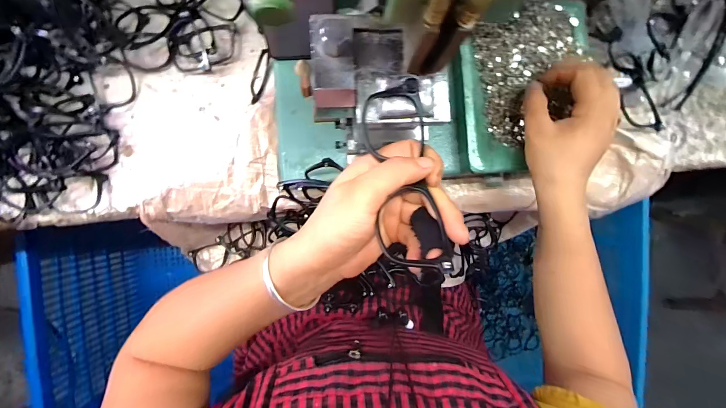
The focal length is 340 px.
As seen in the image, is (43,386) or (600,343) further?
(43,386)

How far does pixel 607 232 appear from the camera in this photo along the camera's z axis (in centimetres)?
122.9

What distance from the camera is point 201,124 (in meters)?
0.447

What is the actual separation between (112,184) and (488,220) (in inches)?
20.96

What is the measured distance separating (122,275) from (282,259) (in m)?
1.163

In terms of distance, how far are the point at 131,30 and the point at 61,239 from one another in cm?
74.5

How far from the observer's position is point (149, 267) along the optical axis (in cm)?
126.0

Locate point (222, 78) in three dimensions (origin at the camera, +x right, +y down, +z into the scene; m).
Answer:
(-0.185, -0.165, 0.453)

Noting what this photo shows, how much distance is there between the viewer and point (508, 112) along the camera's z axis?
398 millimetres

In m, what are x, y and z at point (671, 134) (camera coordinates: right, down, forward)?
(0.478, -0.107, 0.534)

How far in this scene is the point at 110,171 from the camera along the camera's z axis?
441 mm

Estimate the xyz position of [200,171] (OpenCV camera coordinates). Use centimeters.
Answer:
(-20.3, -4.1, 43.0)

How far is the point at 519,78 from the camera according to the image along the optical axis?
395 mm

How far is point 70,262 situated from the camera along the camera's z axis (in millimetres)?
934

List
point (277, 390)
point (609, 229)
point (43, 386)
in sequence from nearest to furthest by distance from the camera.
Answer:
point (277, 390) < point (43, 386) < point (609, 229)

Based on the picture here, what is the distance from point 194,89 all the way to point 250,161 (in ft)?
0.414

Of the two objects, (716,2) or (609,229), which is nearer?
(716,2)

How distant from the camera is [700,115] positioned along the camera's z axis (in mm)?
554

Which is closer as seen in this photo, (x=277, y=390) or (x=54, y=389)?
(x=277, y=390)

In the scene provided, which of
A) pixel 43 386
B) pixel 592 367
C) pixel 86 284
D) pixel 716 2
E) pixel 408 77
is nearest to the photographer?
pixel 408 77

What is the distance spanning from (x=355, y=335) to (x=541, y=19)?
1.364 ft

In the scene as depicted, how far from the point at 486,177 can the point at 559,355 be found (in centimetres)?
22.0

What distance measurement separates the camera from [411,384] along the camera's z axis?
28.9 centimetres
